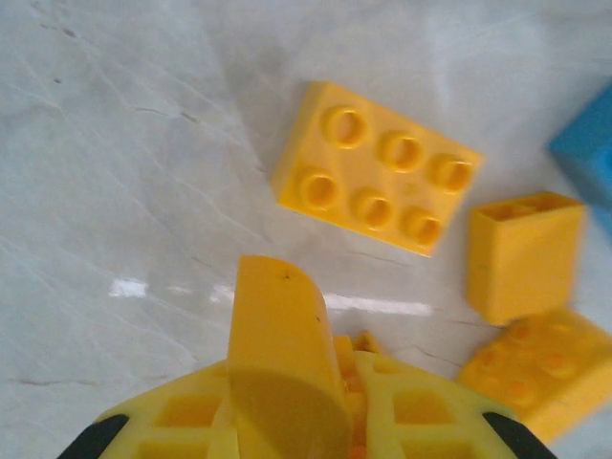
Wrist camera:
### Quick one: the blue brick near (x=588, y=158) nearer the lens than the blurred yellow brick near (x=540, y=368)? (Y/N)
Y

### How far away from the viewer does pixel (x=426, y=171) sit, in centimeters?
9.8 centimeters from the camera.

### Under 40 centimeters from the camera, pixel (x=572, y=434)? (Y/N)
Y

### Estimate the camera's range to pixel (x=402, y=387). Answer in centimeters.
Approximately 7.0 centimeters.

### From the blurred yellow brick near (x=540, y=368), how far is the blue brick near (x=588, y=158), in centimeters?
Roughly 7.3 centimeters in a straight line.

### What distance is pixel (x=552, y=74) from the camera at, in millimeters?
It's about 114 millimeters away.

